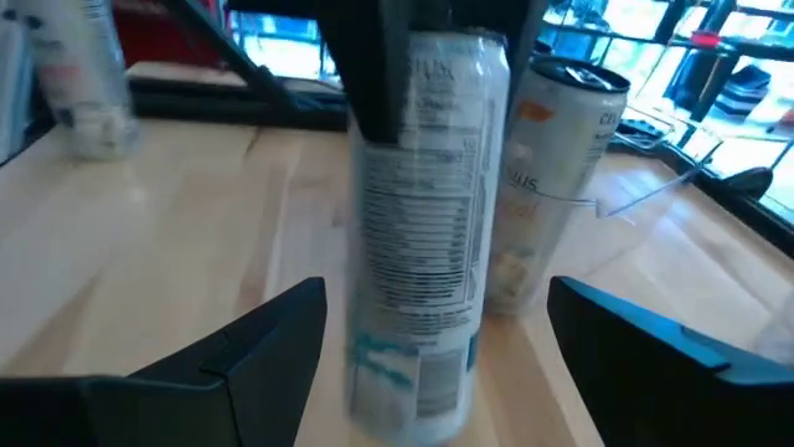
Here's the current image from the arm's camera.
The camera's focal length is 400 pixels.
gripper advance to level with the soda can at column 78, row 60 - 23.7 cm
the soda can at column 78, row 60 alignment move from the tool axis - Left: 26.4 cm and up: 6.6 cm
